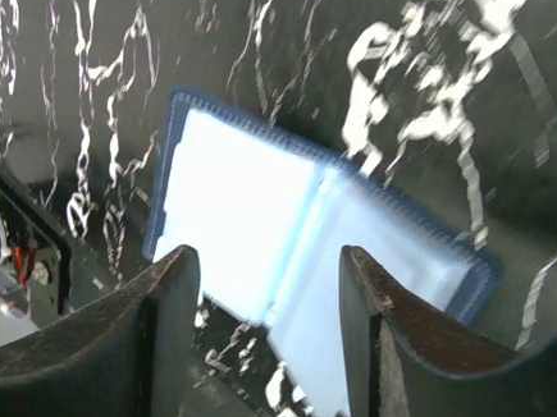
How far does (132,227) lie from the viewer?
0.355 m

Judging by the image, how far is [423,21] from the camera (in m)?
0.193

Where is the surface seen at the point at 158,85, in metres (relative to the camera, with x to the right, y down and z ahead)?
(-0.065, -0.068, 0.303)

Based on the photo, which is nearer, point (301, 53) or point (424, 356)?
point (424, 356)

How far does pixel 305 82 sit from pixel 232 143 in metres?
0.041

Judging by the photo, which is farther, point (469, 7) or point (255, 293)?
point (255, 293)

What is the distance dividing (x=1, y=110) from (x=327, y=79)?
0.326m

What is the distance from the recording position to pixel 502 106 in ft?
0.596

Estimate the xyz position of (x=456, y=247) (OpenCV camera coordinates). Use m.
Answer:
(0.066, 0.014, 0.203)

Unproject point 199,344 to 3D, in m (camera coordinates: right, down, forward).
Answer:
(-0.047, 0.081, 0.336)

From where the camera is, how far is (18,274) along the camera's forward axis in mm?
485

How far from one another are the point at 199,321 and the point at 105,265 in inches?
3.97

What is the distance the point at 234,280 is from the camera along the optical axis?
10.78 inches

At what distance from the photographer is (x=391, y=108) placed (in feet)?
0.689

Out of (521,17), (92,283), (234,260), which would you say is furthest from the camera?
(92,283)

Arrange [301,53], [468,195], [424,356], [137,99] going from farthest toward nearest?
1. [137,99]
2. [301,53]
3. [468,195]
4. [424,356]

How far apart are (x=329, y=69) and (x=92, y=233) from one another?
236 millimetres

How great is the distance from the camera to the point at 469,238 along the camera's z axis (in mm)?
201

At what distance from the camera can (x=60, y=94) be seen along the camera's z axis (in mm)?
376

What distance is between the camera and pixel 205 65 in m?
0.274

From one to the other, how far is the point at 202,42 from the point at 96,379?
226 millimetres

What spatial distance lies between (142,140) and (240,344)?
0.426ft

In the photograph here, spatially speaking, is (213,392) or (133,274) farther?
(133,274)
